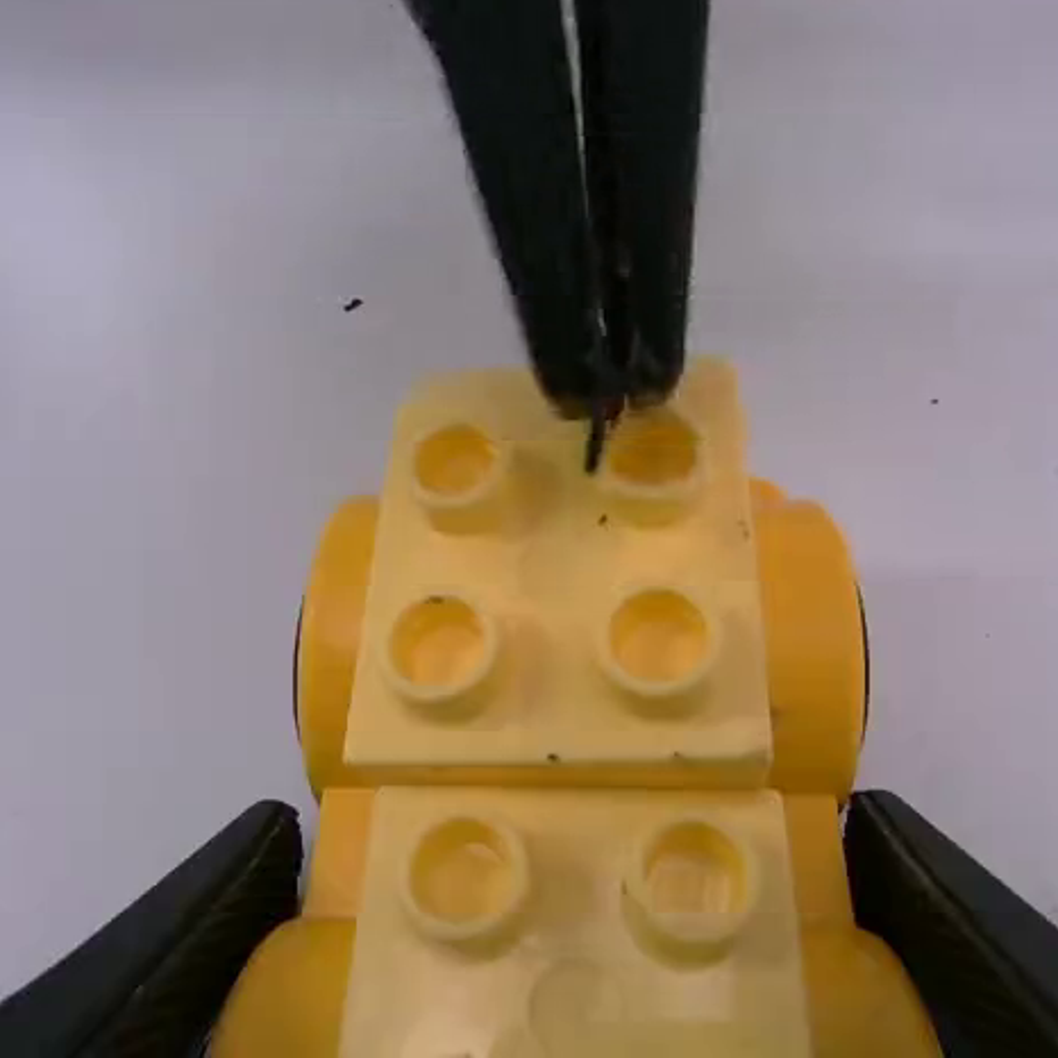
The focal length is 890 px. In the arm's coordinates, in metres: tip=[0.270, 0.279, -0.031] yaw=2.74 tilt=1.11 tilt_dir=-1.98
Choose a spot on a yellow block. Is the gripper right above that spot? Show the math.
Yellow block: at (561, 620)
Spot straight below the gripper: (583, 850)
Gap right in the image ≈ -0.002 m
Gap up in the image ≈ 0.007 m
Image right, in the arm's axes = (cos(yaw), sin(yaw)) = (cos(2.74), sin(2.74)) = (-0.920, 0.391)
Image up, in the arm's axes = (-sin(yaw), cos(yaw)) = (-0.391, -0.920)
Move = gap right × image right + gap up × image up = -0.002 × (-0.920, 0.391) + 0.007 × (-0.391, -0.920) = (-0.001, -0.007) m
New position = tip + move = (0.270, 0.279) + (-0.001, -0.007) = (0.269, 0.272) m
Length of the move = √((-0.001)² + (-0.007)²) = 0.007 m
Lined up (within 0.02 m)? 0.007 < 0.02, so yes
